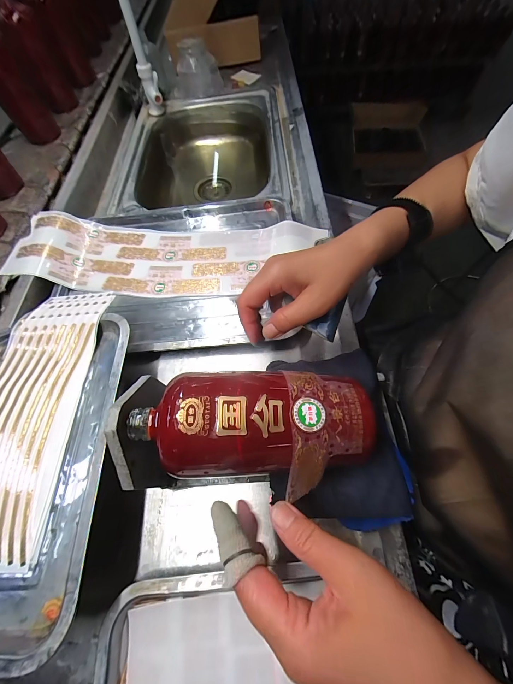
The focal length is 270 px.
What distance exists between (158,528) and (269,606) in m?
0.18

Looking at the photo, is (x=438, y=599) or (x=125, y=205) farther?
(x=125, y=205)

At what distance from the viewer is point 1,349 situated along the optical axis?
0.35 metres

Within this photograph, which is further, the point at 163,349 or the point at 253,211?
the point at 253,211

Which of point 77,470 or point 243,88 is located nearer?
point 77,470

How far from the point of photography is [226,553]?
0.546ft

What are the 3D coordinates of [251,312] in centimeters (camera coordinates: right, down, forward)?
(-0.5, -2.8, 25.7)

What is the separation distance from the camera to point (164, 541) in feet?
0.92

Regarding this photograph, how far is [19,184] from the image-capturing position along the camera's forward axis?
564mm

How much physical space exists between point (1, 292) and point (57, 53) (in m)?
0.75

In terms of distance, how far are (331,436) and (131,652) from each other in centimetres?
26.9

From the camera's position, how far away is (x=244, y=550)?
0.548ft

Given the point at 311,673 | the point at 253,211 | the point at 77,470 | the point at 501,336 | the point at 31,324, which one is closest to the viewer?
the point at 311,673

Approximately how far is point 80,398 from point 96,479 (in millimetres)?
102

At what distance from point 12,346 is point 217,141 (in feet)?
2.24

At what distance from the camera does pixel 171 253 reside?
0.46 metres

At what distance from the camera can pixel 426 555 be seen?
31.7cm

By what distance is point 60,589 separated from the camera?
222 mm

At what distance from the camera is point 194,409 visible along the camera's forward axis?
189 millimetres

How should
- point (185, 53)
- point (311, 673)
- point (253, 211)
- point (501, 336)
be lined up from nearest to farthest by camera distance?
point (311, 673) → point (501, 336) → point (253, 211) → point (185, 53)

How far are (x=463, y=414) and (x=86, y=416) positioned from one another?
353 mm

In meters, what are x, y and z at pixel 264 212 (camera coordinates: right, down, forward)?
(0.014, -0.233, 0.481)

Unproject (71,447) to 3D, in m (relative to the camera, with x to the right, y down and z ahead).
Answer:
(-0.191, 0.109, 0.278)
